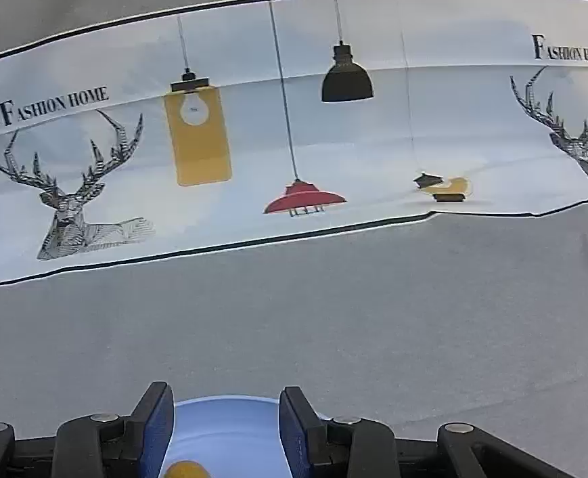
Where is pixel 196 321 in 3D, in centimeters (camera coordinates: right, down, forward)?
(-7.5, 6.4, 38.3)

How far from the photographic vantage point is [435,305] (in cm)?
38.0

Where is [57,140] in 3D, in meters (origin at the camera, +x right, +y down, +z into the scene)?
(-0.267, -0.117, 0.528)

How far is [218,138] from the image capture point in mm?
548

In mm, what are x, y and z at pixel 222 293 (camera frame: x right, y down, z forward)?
(-58, 44, 408)

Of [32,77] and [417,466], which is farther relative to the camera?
[32,77]

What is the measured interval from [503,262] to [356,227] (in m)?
0.138

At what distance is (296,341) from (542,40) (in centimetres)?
47.1

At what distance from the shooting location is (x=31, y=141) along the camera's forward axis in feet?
1.709

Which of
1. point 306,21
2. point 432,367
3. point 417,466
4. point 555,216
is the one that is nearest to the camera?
point 417,466

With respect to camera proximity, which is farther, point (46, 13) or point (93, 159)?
point (93, 159)

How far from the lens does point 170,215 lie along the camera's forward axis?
1.671ft

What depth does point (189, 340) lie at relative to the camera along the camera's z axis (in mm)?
367

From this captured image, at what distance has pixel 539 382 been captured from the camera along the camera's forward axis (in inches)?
12.26

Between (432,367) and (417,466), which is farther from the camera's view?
(432,367)

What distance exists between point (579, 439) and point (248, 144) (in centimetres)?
43.4

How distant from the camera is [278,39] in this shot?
1.696 feet

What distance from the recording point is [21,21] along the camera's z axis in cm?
46.2

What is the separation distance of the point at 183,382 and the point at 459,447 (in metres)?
0.281

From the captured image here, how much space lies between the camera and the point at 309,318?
379mm

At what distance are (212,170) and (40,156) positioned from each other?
20.5 centimetres

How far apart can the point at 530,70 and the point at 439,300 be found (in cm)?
34.7

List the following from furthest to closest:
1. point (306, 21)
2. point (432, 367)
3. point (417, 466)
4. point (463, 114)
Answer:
point (463, 114) → point (306, 21) → point (432, 367) → point (417, 466)
